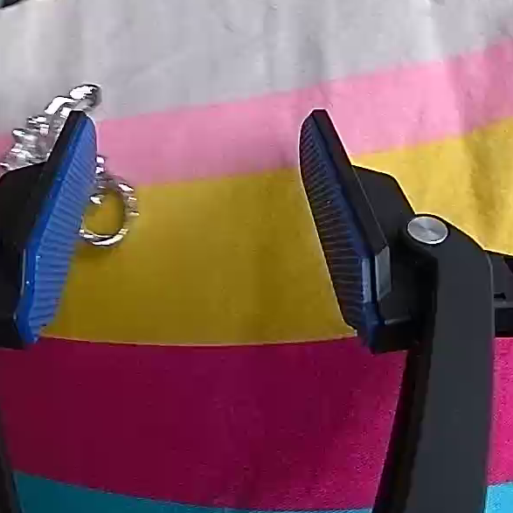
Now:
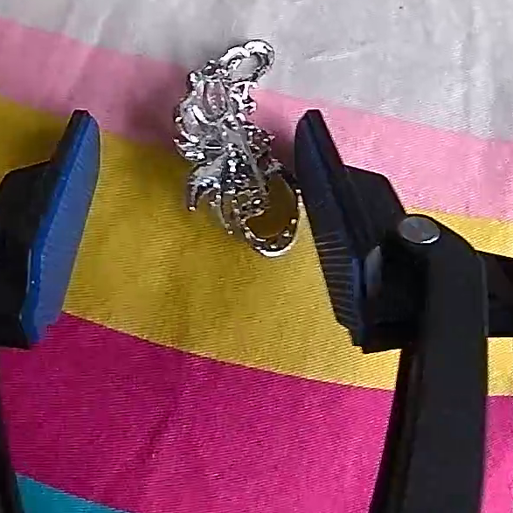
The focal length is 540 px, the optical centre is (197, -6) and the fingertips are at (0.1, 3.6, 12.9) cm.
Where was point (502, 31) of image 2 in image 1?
out of view
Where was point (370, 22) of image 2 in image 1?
[175, 33]
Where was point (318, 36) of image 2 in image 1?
[134, 63]
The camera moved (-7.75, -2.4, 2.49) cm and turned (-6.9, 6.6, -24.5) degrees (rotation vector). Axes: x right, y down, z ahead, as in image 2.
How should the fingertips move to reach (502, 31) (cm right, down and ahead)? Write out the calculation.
In image 1: out of view, so can't triangulate
Estimated depth ≈ 14.8 cm
Right of the camera ≈ 9.5 cm
Down from the camera ≈ 1.2 cm
Offset = (right, down, depth) - fingertips = (9.5, 1.2, 14.8) - (0.1, 3.6, 12.9) = (9.4, -2.4, 1.9) cm
Between the fingers? no
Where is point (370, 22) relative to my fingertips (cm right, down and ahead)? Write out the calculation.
In image 1: (175, 33)
Lens distortion: small
Without the rotation = (175, 33) rotated by (6.9, -6.6, 24.5) degrees = (113, -56)
Disparity in x = 113 - 370 = -257 px
Pixels from centre = 113 - 197 = -84 px
Depth = (focal length * move right - pixels from centre * move ahead) / disparity = (540 * (-7.75) - (-84) * 2.49) / (-257) = (-4185 - (-209.16)) / (-257) = -3975.84 / (-257) = 15.5 cm
Right of the camera ≈ 5.1 cm
Down from the camera ≈ 0.8 cm
Offset = (right, down, depth) - fingertips = (5.1, 0.8, 15.5) - (0.1, 3.6, 12.9) = (5.0, -2.8, 2.6) cm
Between the fingers? no
